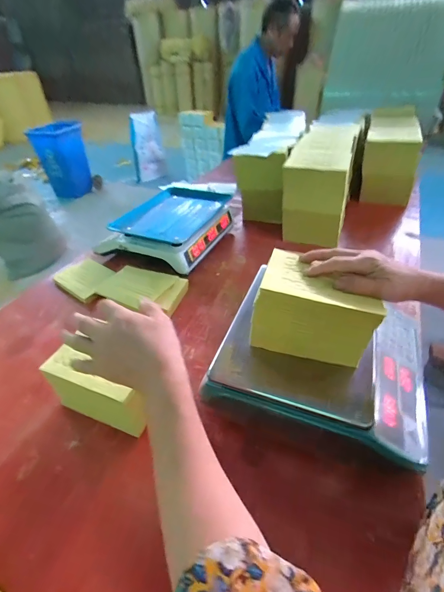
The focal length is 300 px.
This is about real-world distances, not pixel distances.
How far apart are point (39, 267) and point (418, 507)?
8.528 ft

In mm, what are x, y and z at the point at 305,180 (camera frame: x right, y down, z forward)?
(216, -298, 780)

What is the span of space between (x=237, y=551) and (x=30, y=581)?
300 mm

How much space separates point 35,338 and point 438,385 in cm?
160.3

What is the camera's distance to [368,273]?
0.409 metres

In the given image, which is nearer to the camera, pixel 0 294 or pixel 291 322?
pixel 291 322

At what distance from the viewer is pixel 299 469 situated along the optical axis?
1.420 feet

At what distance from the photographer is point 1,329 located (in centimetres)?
67.5

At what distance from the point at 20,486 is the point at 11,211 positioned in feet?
6.782

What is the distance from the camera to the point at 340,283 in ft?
1.375

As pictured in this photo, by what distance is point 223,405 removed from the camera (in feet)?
1.593

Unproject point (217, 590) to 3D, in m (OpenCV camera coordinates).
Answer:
(-0.003, 0.193, 0.198)

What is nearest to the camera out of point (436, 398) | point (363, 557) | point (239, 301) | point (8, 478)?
point (363, 557)

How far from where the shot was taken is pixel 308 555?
1.226 feet

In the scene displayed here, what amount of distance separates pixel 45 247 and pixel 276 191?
1.960 metres

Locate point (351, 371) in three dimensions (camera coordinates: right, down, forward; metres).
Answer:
(0.186, 0.109, 0.435)

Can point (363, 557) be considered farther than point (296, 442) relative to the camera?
No

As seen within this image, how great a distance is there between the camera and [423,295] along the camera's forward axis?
1.283 ft

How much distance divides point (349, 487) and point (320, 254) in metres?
0.327

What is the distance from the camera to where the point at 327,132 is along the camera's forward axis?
0.835 metres

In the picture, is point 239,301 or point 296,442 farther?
point 239,301

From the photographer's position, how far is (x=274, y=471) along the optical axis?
432mm

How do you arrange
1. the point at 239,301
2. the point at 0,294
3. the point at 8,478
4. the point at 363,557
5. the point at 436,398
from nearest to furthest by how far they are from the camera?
the point at 363,557 < the point at 8,478 < the point at 239,301 < the point at 436,398 < the point at 0,294
